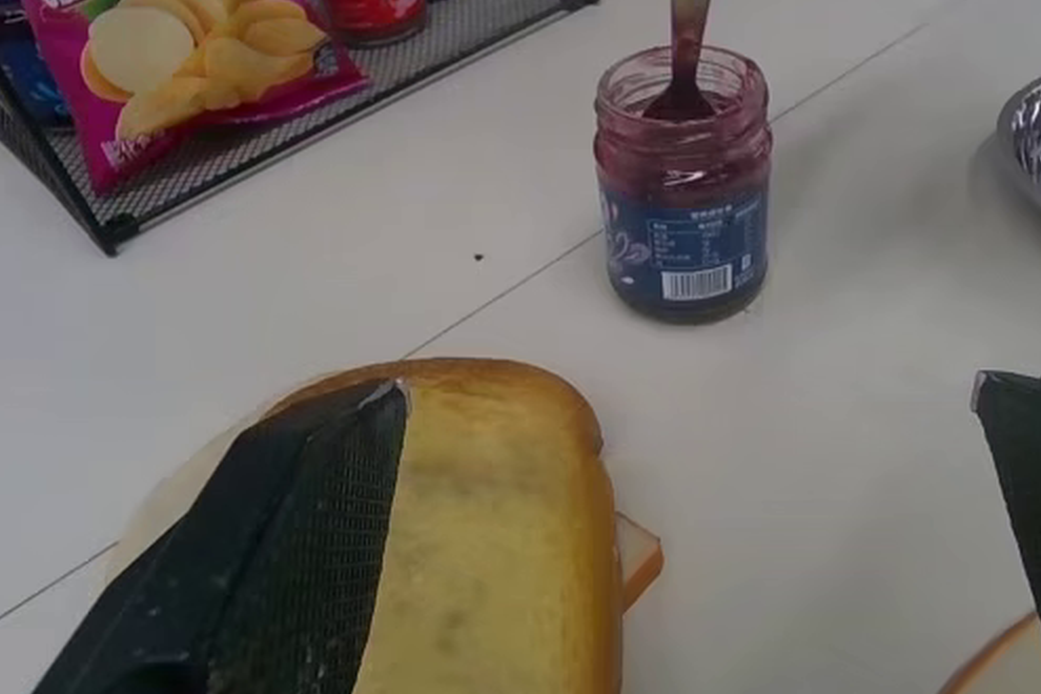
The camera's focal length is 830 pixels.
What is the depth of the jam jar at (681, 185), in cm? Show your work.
True size ≈ 5.3 cm
Opposite edges: (598, 185), (768, 185)
Apparent size = 768 - 598 = 170 px
Depth = focal length × true size / apparent size = 830 × 5.3 / 170 = 25.9 cm
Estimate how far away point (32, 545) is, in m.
0.24
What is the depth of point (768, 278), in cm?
30.2
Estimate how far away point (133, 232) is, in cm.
35.3
